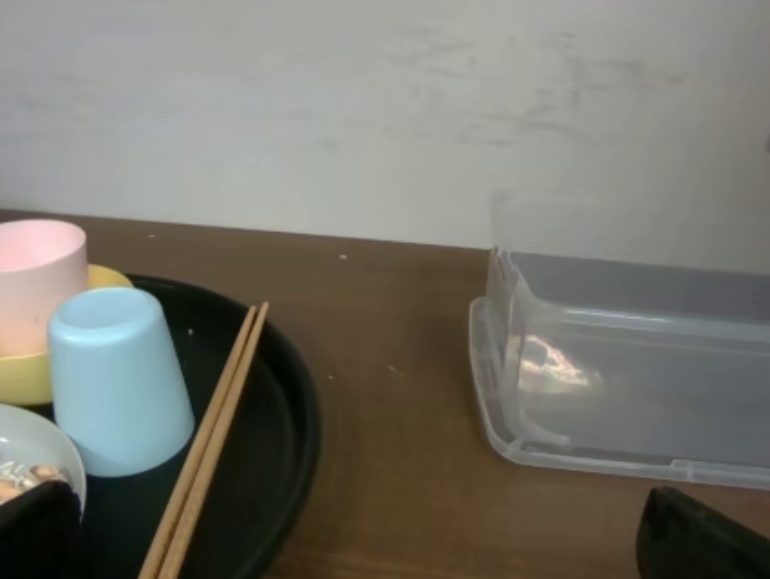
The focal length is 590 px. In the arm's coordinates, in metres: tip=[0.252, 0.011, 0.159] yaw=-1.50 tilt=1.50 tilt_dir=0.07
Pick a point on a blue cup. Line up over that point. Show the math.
Blue cup: pixel (122, 382)
Going straight down, the gripper lands: below the image
Offset right in the image ≈ -0.115 m
Offset up in the image ≈ 0.173 m
Image right, in the arm's axes = (cos(yaw), sin(yaw)) = (cos(-1.50), sin(-1.50)) = (0.071, -0.997)
Image up, in the arm's axes = (-sin(yaw), cos(yaw)) = (0.997, 0.071)
Move = offset right · image right + offset up · image up = -0.115 · (0.071, -0.997) + 0.173 · (0.997, 0.071) = (0.164, 0.127) m
New position = tip + move = (0.252, 0.011) + (0.164, 0.127) = (0.416, 0.138) m
Distance to move = √(0.164² + 0.127²) = 0.207 m
Lined up already (within 0.02 m)? 0.207 ≥ 0.02, so no
